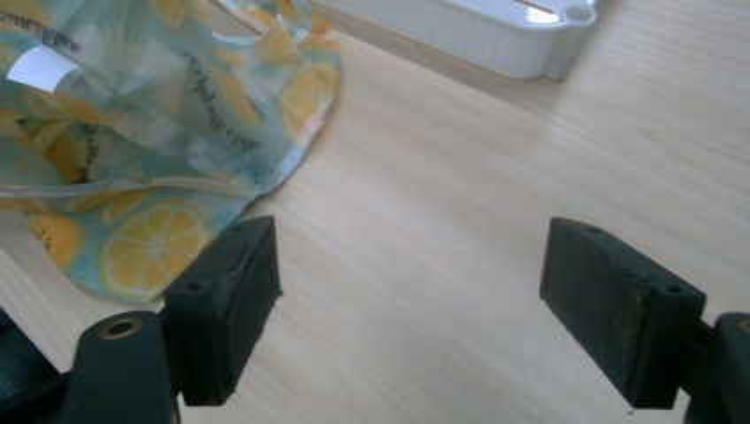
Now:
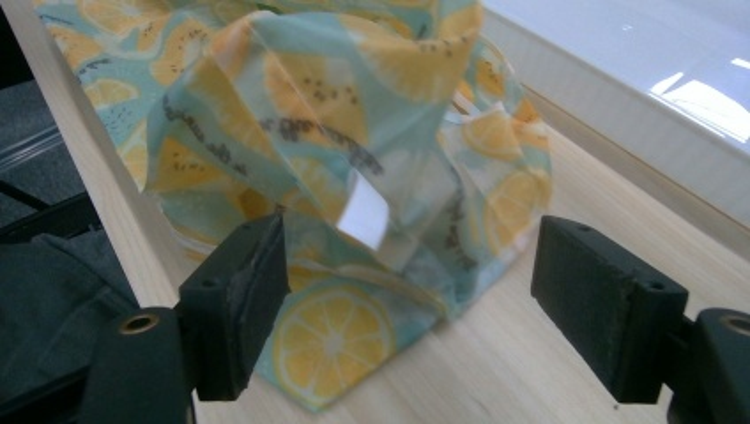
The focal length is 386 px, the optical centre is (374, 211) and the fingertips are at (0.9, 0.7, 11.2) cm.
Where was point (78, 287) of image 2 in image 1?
out of view
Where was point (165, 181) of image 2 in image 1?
out of view
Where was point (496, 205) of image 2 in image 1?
[287, 102]
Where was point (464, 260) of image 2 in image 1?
[240, 140]
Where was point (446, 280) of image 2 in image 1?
[232, 162]
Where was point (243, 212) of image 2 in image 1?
[46, 159]
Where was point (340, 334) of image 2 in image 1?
[161, 237]
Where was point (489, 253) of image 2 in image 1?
[287, 142]
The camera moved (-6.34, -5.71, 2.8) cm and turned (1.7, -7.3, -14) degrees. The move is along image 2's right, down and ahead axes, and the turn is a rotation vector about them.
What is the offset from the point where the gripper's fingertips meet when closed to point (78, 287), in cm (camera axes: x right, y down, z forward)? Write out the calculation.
Match in image 1: out of view, so can't triangulate
Depth: about 24.3 cm
Right of the camera: about -18.8 cm
Down from the camera: about 4.8 cm
Offset = (right, down, depth) - fingertips = (-18.8, 4.8, 24.3) - (0.9, 0.7, 11.2) = (-19.7, 4.1, 13.1) cm
Between the fingers? no
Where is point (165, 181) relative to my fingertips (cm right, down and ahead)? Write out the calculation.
Match in image 1: out of view, so can't triangulate
Depth: about 14.3 cm
Right of the camera = (x - centre x) * depth / focal length = (165 - 374) * 14.3 / 386 = -7.7 cm
Down from the camera = (y - centre y) * depth / focal length = (181 - 211) * 14.3 / 386 = -1.1 cm
Offset = (right, down, depth) - fingertips = (-7.7, -1.1, 14.3) - (0.9, 0.7, 11.2) = (-8.6, -1.8, 3.1) cm
Between the fingers? no
